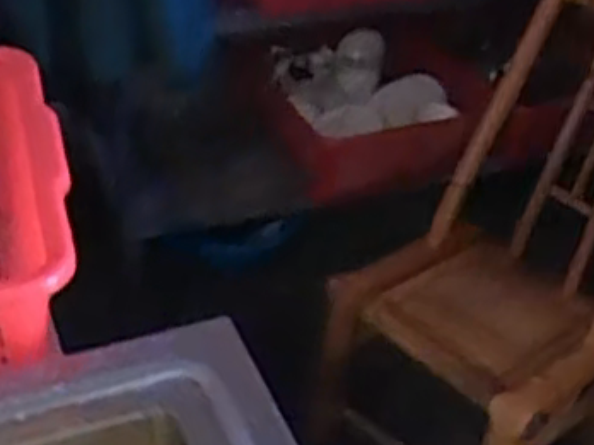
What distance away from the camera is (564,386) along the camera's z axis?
155.5 centimetres

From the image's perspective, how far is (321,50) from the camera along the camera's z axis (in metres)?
2.730

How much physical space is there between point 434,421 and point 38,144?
1008 millimetres

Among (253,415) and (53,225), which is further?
(53,225)

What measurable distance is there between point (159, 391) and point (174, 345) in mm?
53

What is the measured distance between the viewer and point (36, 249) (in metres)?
0.939

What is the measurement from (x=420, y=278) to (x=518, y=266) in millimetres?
206

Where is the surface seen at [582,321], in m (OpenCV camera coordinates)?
(0.515, 0.178, 1.786)

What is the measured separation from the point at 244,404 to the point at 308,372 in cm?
100.7

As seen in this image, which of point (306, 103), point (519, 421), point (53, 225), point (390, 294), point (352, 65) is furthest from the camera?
point (352, 65)

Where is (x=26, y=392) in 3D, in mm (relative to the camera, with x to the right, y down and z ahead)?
(-207, 131, 780)

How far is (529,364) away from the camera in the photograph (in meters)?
1.681

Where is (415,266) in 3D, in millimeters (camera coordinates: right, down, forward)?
(208, 78, 1752)

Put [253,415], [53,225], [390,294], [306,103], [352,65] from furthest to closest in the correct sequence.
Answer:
[352,65], [306,103], [390,294], [53,225], [253,415]

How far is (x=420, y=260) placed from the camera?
174.9 centimetres

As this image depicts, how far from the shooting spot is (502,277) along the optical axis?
5.887ft

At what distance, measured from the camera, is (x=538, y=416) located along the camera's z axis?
1.507 metres

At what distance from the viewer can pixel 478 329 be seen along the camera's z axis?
66.82 inches

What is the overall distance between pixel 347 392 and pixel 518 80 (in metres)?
0.619

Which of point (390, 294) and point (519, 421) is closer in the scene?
point (519, 421)

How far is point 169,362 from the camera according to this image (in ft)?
2.655

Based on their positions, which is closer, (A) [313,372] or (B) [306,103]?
(A) [313,372]

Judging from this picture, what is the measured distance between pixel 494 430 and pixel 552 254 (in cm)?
43.7
